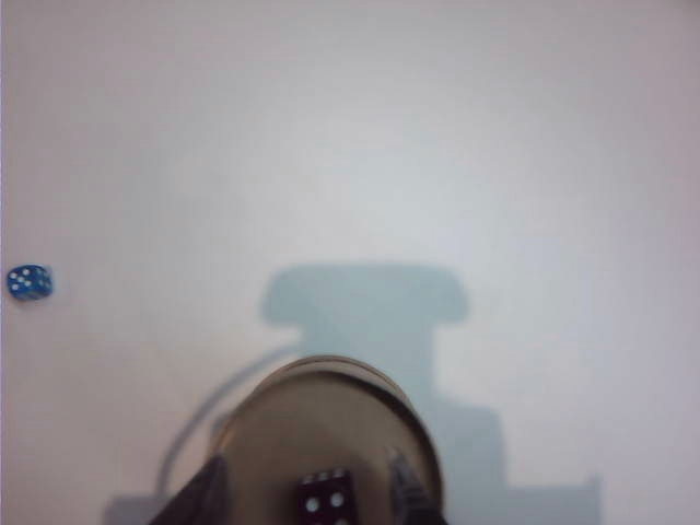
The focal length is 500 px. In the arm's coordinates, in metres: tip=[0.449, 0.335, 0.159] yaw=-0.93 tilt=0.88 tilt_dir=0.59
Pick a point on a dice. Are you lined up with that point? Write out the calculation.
Dice: pixel (30, 283)
Where the gripper would land if lowered vertically: (312, 451)
Error right in the image ~ -0.119 m
Error up in the image ~ 0.058 m
Image right, in the arm's axes = (cos(yaw), sin(yaw)) = (cos(-0.93), sin(-0.93)) = (0.598, -0.802)
Image up, in the arm's axes = (-sin(yaw), cos(yaw)) = (0.802, 0.598)
Move = error right * image right + error up * image up = -0.119 * (0.598, -0.802) + 0.058 * (0.802, 0.598) = (-0.025, 0.130) m
Target = tip + move = (0.449, 0.335) + (-0.025, 0.130) = (0.424, 0.465) m
Distance to move = sqrt((-0.025)**2 + 0.130**2) = 0.132 m
Lined up (within 0.02 m)? 0.132 >= 0.02, so no
